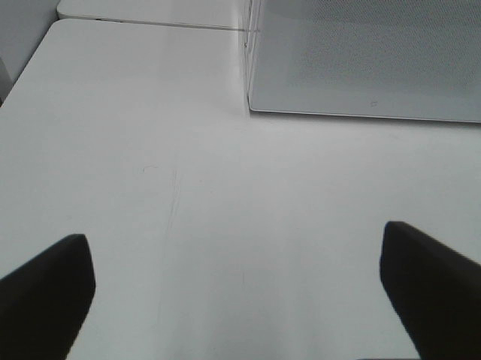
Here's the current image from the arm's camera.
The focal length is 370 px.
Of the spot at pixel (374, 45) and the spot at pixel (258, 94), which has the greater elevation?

It's the spot at pixel (374, 45).

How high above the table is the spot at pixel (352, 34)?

Its height is 14.2 centimeters.

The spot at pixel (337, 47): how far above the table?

It's 12.5 centimeters up.

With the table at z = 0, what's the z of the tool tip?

The tips are 26.5 centimeters up.

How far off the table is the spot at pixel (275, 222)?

It's 0.0 centimeters up.

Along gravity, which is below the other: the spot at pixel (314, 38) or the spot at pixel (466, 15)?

It's the spot at pixel (314, 38).

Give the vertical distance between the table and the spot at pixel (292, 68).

It's 9.0 centimeters up.

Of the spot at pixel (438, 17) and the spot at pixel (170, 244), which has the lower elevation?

The spot at pixel (170, 244) is lower.

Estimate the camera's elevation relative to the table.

It's 37.8 centimeters up.

